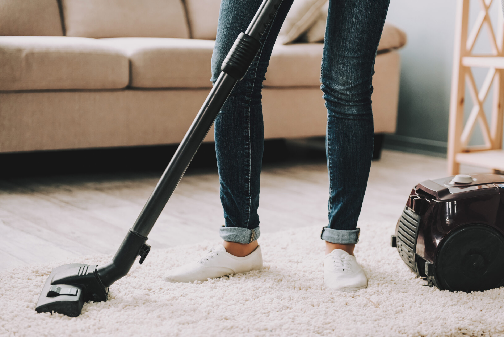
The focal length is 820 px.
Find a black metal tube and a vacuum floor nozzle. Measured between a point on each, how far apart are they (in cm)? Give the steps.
Black metal tube: at (184, 154), depth ≈ 177.3 cm
Vacuum floor nozzle: at (71, 289), depth ≈ 181.7 cm
Offset across the image ≈ 39.2 cm
Depth offset = 181.7 − 177.3 = 4.4 cm
Distance = √(offset across the image² + depth offset²) = √(39.2² + 4.4²) = 39.4 cm
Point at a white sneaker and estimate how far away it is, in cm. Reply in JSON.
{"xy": [216, 266], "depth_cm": 203.6}
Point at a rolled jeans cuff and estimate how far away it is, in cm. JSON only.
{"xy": [239, 234], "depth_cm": 204.9}
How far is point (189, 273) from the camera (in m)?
2.022
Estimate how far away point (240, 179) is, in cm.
201.4
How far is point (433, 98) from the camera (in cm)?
423.0
